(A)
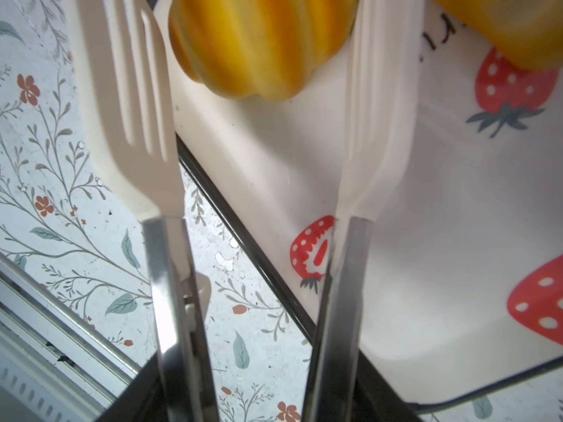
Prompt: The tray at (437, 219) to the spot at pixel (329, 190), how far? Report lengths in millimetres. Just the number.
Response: 59

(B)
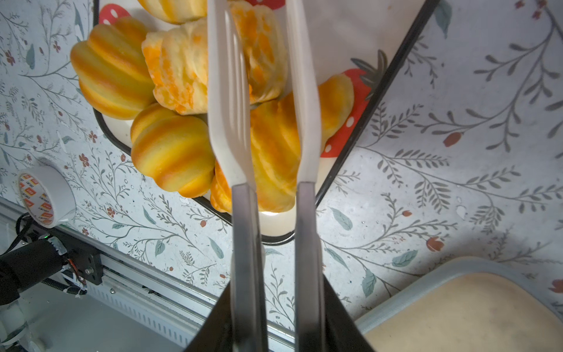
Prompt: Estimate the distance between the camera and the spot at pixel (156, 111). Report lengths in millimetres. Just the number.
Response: 168

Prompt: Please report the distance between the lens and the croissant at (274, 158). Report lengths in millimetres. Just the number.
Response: 134

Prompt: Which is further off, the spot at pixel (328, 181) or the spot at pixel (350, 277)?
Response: spot at pixel (350, 277)

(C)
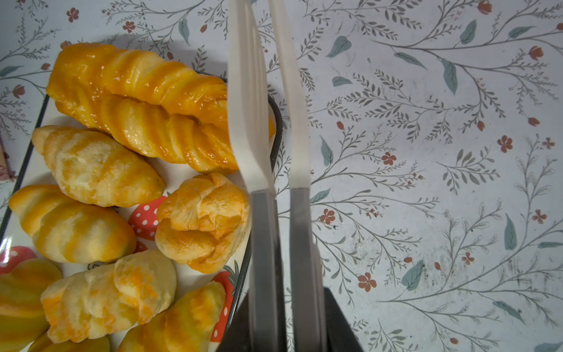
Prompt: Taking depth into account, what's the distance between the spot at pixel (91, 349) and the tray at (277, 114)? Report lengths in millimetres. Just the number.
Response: 284

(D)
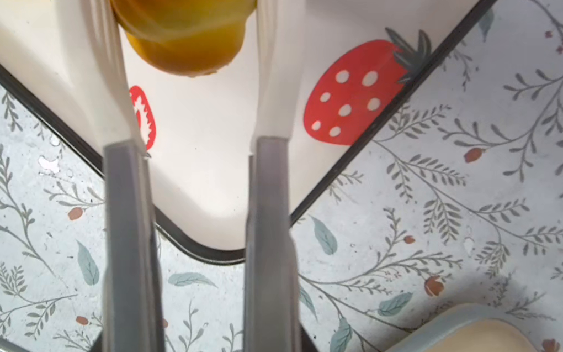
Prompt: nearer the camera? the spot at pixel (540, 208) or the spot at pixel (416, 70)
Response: spot at pixel (416, 70)

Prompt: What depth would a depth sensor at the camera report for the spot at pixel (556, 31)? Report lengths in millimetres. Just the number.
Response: 242

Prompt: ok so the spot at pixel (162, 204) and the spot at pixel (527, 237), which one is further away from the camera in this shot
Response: spot at pixel (527, 237)

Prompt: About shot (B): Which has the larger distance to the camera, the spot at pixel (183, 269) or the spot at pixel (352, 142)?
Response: spot at pixel (183, 269)

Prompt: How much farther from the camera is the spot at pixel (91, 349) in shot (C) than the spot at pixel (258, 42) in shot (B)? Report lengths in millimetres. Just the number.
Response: 101

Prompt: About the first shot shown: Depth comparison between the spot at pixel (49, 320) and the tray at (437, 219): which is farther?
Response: spot at pixel (49, 320)

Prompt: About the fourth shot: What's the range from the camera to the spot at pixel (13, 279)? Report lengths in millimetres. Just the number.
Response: 232

